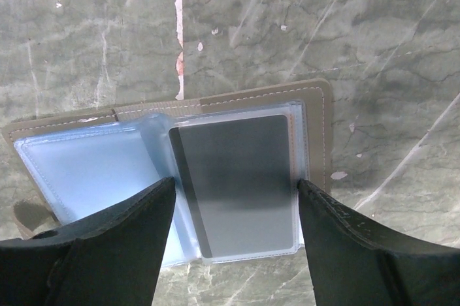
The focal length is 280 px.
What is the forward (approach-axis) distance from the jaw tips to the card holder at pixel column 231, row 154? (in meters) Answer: 0.006
